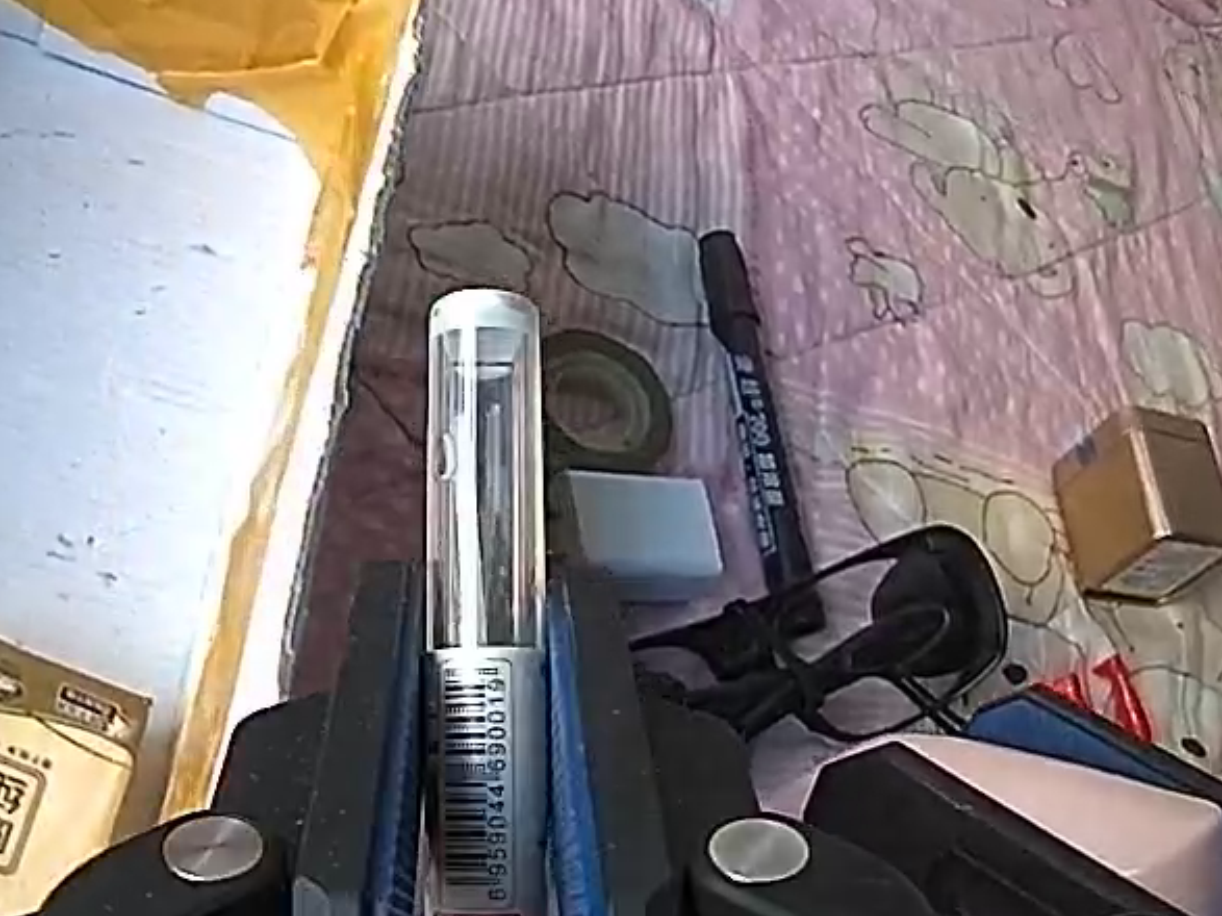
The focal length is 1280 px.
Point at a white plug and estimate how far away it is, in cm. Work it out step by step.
Location: (648, 533)
Endpoints: (646, 475), (646, 602)
Size in the image = 602 - 475 = 127 px
Real size ≈ 3.4 cm
Depth = focal length × real size / size in the image = 1280 × 3.4 / 127 = 34.3 cm
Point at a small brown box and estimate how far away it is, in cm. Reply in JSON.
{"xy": [1152, 502], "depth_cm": 37.2}
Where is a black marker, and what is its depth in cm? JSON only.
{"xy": [750, 384], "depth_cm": 38.0}
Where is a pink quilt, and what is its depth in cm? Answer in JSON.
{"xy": [896, 23], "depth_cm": 56.5}
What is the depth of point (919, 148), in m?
0.512
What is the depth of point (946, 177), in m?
0.506
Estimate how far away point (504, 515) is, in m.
0.123
